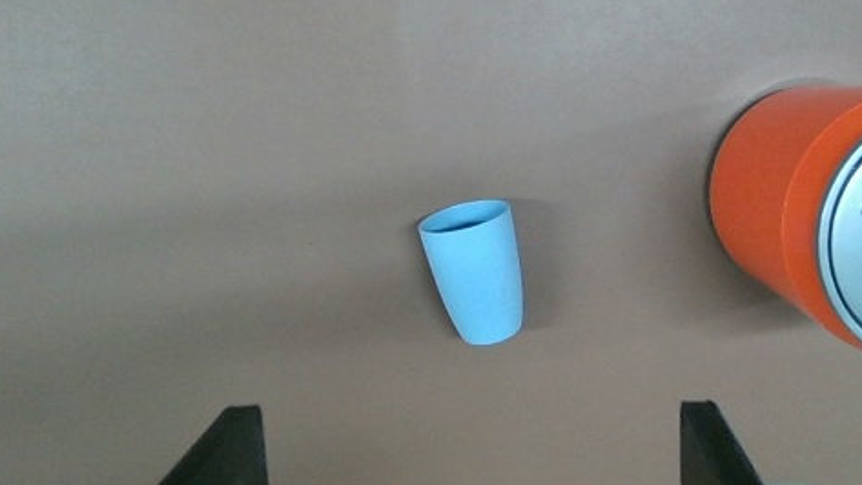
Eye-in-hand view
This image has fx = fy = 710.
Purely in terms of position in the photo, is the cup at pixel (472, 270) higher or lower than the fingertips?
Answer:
The cup at pixel (472, 270) is higher in the photo.
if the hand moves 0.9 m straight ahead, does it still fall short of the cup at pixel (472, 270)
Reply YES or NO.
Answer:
NO
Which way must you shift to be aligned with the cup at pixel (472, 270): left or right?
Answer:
With respect to the fingers, the cup at pixel (472, 270) is located on the left.
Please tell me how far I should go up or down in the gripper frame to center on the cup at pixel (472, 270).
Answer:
For the arm to point straight at the cup at pixel (472, 270), its up/down shift in gripper coordinates is 0.076 m down.
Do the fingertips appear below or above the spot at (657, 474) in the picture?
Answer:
The fingertips appear above the spot at (657, 474) in the picture.
